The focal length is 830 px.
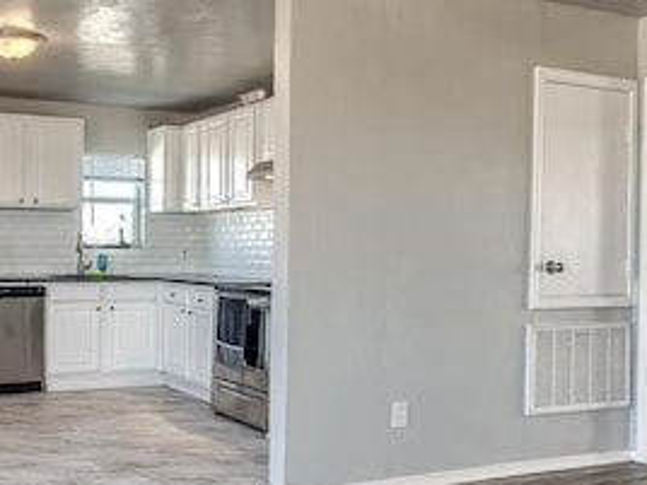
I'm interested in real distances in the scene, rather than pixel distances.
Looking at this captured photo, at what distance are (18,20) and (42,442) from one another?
2.41 m

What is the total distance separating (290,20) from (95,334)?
3.54 metres

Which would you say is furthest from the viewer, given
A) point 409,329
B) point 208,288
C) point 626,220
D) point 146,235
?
point 146,235

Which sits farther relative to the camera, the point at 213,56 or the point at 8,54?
the point at 213,56

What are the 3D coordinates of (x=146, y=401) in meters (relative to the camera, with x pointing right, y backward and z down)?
(-1.32, -6.02, 1.19)

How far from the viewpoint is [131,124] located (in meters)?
7.35

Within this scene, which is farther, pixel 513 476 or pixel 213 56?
pixel 213 56

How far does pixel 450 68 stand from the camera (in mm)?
4351

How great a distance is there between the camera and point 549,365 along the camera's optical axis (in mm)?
4682

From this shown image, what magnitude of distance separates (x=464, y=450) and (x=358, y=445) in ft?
2.14

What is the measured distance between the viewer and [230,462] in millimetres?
4422

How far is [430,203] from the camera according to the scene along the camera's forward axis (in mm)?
4289

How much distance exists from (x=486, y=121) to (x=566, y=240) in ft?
2.64

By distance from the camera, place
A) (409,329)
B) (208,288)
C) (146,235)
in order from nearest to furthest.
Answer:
(409,329) → (208,288) → (146,235)

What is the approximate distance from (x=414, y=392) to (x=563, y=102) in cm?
176

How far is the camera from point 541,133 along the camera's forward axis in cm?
467

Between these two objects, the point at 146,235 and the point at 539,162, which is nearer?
the point at 539,162

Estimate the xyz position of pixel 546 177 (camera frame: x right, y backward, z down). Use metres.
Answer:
(1.12, -4.70, -0.33)

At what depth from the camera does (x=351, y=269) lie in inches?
158

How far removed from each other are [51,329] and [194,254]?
1734mm

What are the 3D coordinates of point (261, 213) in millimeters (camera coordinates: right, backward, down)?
(-518, -6766, -231)

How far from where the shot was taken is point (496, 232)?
4524 mm

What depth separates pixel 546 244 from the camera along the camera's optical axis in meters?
4.69
